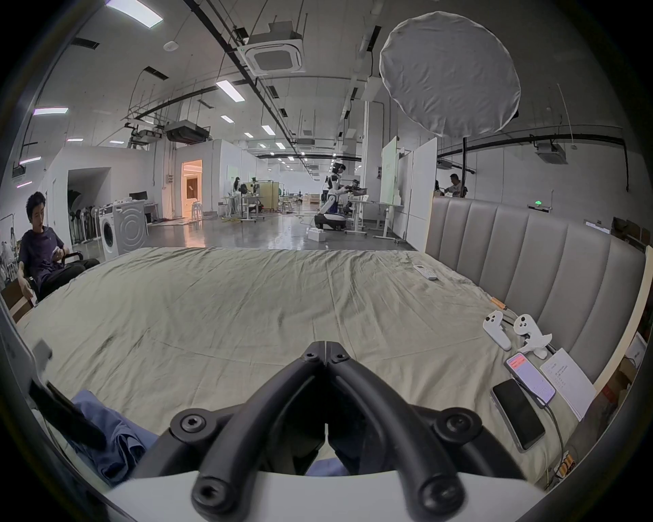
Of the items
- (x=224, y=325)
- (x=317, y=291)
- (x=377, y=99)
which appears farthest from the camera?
(x=377, y=99)

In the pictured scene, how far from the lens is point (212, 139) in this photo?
18.717 ft

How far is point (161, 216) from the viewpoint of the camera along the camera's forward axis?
5291 millimetres

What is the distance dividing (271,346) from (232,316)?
150mm

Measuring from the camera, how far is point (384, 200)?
3.950 m

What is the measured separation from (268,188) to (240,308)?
7.237 m

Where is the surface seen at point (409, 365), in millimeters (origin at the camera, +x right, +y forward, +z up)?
(161, 320, -204)

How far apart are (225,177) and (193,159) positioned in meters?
1.563

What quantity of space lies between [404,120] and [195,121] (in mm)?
7526

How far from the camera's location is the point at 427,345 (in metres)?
0.370

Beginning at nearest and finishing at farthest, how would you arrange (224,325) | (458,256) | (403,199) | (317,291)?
(224,325), (317,291), (458,256), (403,199)

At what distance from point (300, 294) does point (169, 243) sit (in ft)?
13.246

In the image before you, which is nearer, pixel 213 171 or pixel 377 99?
pixel 377 99

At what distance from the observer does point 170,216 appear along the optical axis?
225.01 inches

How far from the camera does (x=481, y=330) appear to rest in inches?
15.47

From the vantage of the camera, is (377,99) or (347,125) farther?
(347,125)

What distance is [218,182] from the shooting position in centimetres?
595.9

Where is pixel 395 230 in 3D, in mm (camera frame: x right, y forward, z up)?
(1514, 4084, 685)

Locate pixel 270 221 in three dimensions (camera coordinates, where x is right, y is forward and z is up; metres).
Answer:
(-1.653, 5.482, 1.195)

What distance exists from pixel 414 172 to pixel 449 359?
344.3 centimetres

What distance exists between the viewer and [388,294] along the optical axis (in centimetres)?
59.3

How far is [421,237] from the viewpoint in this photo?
2715 millimetres

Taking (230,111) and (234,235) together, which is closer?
(234,235)
